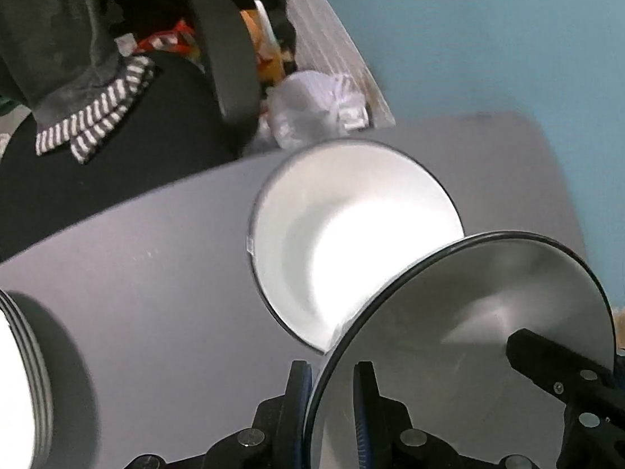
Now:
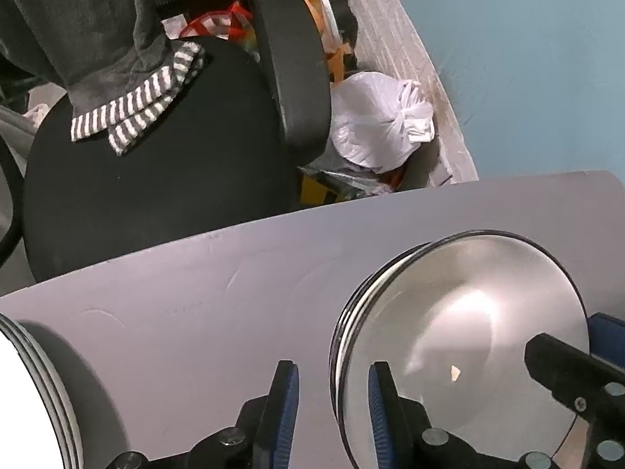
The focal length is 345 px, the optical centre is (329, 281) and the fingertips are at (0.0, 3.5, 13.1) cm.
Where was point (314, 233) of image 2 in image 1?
[245, 178]
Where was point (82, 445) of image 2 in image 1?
[53, 402]
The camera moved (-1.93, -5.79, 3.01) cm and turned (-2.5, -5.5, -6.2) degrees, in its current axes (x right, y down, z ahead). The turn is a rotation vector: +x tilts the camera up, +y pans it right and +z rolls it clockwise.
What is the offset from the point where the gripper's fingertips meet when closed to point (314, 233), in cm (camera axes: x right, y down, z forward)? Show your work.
In image 1: (245, 178)
Lens distortion: too large to triangulate
Depth ≈ 20.2 cm
Right of the camera = (x - centre x) · depth / focal length = (314 - 329) · 20.2 / 345 = -0.9 cm
Down from the camera = (y - centre y) · depth / focal length = (233 - 281) · 20.2 / 345 = -2.8 cm
From the fingertips = (right, down, depth) - fingertips = (-0.9, -2.8, 20.2) - (0.0, 3.5, 13.1) = (-0.9, -6.3, 7.1) cm
Would closing now pinch that exact spot? no
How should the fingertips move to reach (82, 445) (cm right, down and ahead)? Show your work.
In image 1: (53, 402)
Lens distortion: too large to triangulate
Depth ≈ 18.5 cm
Right of the camera ≈ -18.2 cm
Down from the camera ≈ 12.1 cm
From the fingertips = (right, down, depth) - fingertips = (-18.2, 12.1, 18.5) - (0.0, 3.5, 13.1) = (-18.2, 8.6, 5.4) cm
Would closing now pinch that exact spot? no
